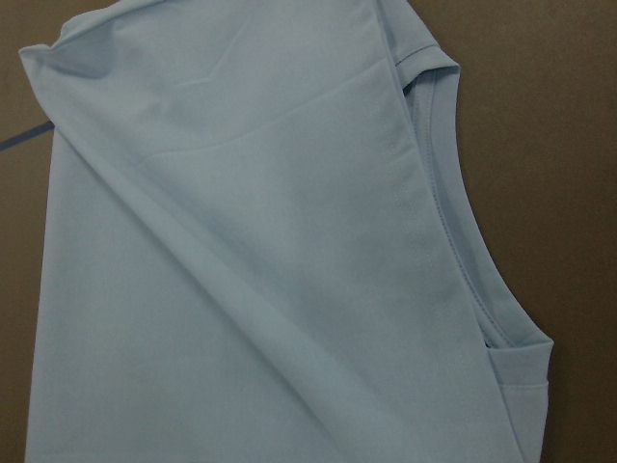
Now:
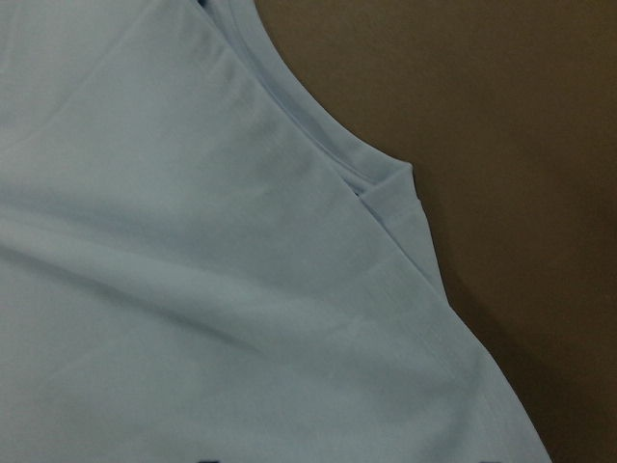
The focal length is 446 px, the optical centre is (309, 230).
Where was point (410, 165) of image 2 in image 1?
[552, 342]
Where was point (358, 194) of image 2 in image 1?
[488, 346]
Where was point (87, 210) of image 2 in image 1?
[234, 238]
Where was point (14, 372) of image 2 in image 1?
[125, 344]
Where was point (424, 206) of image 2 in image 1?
[551, 390]
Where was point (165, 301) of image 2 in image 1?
[269, 351]
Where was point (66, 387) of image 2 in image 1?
[160, 379]
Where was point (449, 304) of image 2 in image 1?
out of view
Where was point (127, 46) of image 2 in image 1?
[324, 108]
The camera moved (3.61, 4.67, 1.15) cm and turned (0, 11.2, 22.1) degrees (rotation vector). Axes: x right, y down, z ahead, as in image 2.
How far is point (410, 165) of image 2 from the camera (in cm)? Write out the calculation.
Match in image 1: (552, 342)
Lens distortion: small
Corrected for the turn = (552, 342) rotated by (0, -11.2, -22.1) degrees = (472, 257)
Disparity in y = 257 − 165 = 92 px
Pixels from centre = 257 − 230 = 27 px
Depth = (focal length × move down − pixels from centre × move ahead) ÷ disparity = (446 × 4.67 − 27 × 1.15) ÷ 92 = (2082.82 − 31.05) ÷ 92 = 2051.77 ÷ 92 = 22.3 cm
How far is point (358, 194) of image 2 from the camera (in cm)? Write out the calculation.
Match in image 1: (488, 346)
Lens distortion: small
Corrected for the turn = (488, 346) rotated by (0, -11.2, -22.1) degrees = (423, 284)
Disparity in y = 284 − 194 = 90 px
Pixels from centre = 284 − 230 = 54 px
Depth = (focal length × move down − pixels from centre × move ahead) ÷ disparity = (446 × 4.67 − 54 × 1.15) ÷ 90 = (2082.82 − 62.1) ÷ 90 = 2020.72 ÷ 90 = 22.5 cm
